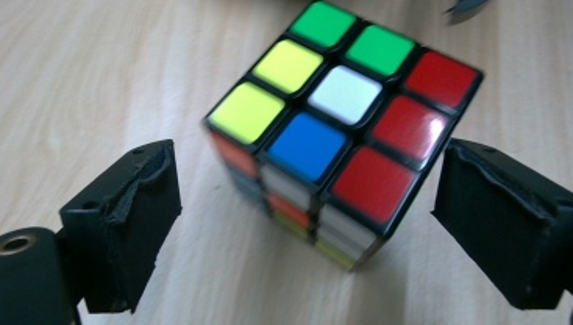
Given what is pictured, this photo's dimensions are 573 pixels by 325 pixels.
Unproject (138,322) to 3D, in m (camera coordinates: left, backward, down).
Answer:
(0.053, -0.121, 0.058)

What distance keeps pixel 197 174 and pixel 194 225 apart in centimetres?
2.3

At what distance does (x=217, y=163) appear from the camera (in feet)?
0.48

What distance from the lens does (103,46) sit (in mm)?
181

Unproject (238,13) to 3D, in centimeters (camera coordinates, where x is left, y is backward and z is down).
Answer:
(2.7, -18.7, -8.2)

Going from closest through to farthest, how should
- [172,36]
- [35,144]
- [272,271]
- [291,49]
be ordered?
[291,49] < [272,271] < [35,144] < [172,36]

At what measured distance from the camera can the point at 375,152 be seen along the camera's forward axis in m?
0.08

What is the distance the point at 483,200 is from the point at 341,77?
0.05 meters

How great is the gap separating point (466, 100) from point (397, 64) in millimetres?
20

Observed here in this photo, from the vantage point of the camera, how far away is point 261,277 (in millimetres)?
125

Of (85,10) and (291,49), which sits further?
(85,10)

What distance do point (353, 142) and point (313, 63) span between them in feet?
0.09

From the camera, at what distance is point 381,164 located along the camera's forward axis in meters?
0.08

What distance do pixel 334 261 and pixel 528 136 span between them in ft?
0.33

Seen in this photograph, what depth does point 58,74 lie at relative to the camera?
0.573ft

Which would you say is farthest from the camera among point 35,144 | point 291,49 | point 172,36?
point 172,36

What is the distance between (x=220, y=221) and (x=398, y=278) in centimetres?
7.1

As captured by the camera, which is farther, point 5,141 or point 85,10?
point 85,10

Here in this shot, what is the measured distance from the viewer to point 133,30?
0.19m

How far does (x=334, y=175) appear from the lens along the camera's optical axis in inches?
3.20

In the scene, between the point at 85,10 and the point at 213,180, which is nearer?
the point at 213,180

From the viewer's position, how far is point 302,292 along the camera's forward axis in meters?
0.12

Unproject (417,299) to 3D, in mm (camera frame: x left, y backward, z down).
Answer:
(-47, -119, 49)
